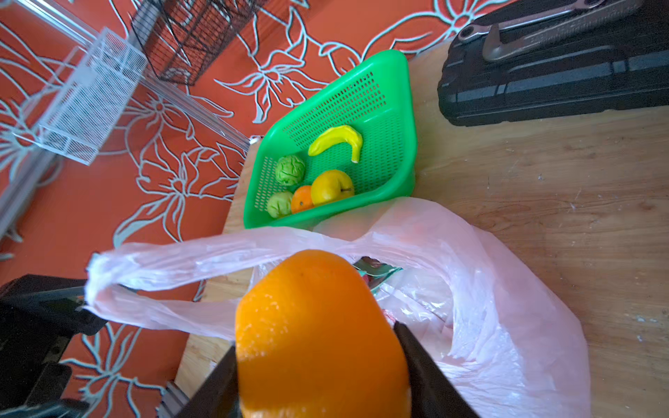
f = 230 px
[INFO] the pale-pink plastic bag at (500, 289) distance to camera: 189mm
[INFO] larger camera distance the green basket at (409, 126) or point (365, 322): the green basket at (409, 126)
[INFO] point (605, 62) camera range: 220mm
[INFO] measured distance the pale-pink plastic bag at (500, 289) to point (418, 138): 275mm
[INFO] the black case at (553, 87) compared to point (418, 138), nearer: the black case at (553, 87)
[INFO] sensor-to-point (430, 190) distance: 356mm
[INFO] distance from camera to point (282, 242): 184mm
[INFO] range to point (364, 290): 81mm
